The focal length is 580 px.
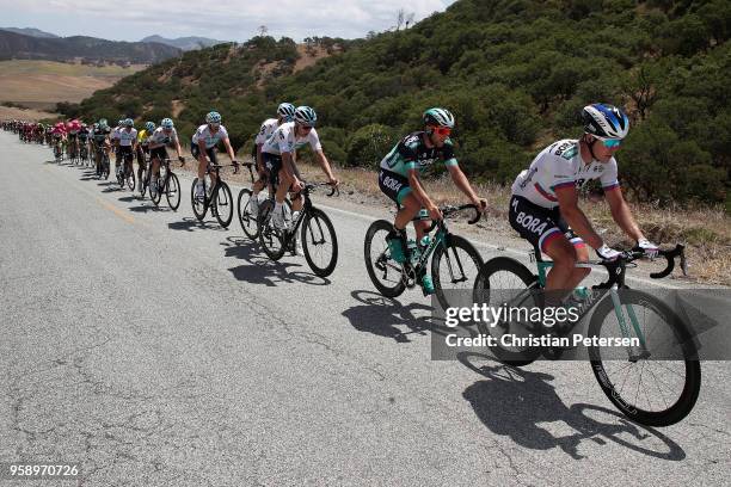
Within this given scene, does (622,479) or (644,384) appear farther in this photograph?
(644,384)

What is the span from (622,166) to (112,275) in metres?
13.8

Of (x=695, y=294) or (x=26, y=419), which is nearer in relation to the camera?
(x=26, y=419)

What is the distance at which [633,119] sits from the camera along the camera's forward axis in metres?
23.9

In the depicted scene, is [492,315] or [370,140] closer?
[492,315]

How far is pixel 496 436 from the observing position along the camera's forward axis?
3.77 metres

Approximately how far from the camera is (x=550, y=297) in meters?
4.51

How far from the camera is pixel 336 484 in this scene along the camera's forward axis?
10.7 ft

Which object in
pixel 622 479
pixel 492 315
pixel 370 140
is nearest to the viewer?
pixel 622 479

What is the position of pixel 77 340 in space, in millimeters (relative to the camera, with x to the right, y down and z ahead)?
(-2673, 902, 5340)

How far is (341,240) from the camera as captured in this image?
9.52 metres

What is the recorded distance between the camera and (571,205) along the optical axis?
4.16 m

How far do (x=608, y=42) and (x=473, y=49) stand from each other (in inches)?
418

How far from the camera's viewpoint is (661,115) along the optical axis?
19344 millimetres

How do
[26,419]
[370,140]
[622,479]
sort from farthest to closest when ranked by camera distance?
[370,140], [26,419], [622,479]

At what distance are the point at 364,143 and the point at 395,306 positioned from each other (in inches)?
819

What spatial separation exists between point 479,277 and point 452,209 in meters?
0.69

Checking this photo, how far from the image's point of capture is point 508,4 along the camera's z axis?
49156mm

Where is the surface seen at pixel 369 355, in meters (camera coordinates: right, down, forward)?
(0.04, 0.98, 5.04)

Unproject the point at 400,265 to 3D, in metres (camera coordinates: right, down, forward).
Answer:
(0.40, 0.25, 6.48)

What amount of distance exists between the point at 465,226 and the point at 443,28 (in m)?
43.1

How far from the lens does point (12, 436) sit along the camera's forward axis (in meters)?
3.73

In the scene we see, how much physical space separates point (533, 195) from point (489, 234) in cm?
514
